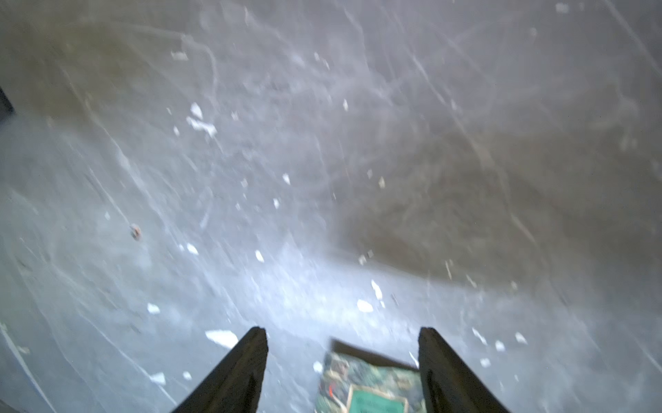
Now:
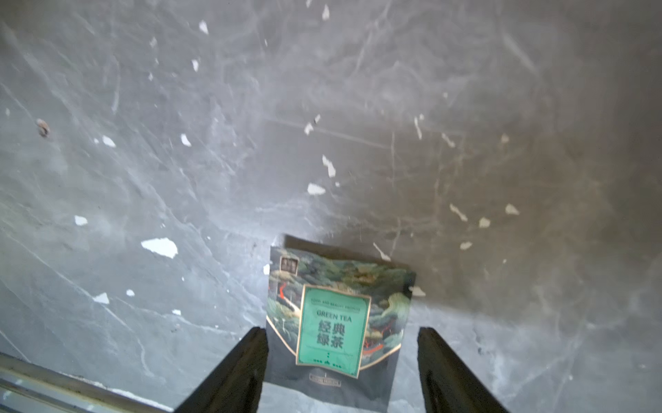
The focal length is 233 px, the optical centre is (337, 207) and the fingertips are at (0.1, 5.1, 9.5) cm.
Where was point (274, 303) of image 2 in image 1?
[323, 398]
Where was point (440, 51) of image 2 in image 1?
[466, 219]
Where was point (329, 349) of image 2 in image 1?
out of view
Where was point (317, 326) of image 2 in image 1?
out of view
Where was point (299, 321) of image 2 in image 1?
out of view
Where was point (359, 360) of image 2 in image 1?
out of view
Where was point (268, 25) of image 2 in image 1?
[337, 184]
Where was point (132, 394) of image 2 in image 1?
out of view
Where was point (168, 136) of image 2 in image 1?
[244, 251]
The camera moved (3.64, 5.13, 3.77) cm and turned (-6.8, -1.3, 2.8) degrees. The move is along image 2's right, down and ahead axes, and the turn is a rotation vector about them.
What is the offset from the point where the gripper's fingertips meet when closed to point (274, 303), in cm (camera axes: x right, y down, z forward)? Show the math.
Same point in image 1: (323, 398)
Lens distortion: small
Without the rotation = (323, 398) rotated by (6.8, 1.3, -2.8) degrees = (337, 356)
Disparity in x = 337 - 274 = 63 px
Pixels from centre = 337 - 337 = 0 px
Depth = (focal length × move right - pixels from centre × move ahead) / disparity = (233 × 3.64 - 0 × 3.77) / 63 = (848.12 - 0) / 63 = 848.12 / 63 = 13.5 cm
Right of the camera ≈ -3.7 cm
Down from the camera ≈ 5.2 cm
From the fingertips = (right, down, depth) - fingertips = (-3.7, 5.2, 13.5) - (0.1, 5.1, 9.5) = (-3.8, 0.1, 4.0) cm
Between the fingers? no
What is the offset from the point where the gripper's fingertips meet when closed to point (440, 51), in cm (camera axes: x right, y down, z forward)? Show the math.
Same point in image 1: (466, 219)
Lens distortion: small, but non-square pixels can throw off triangulation
Depth ≈ 10.4 cm
Right of the camera ≈ 4.6 cm
Down from the camera ≈ -6.5 cm
From the fingertips = (right, down, depth) - fingertips = (4.6, -6.5, 10.4) - (0.1, 5.1, 9.5) = (4.5, -11.6, 0.9) cm
Between the fingers? no
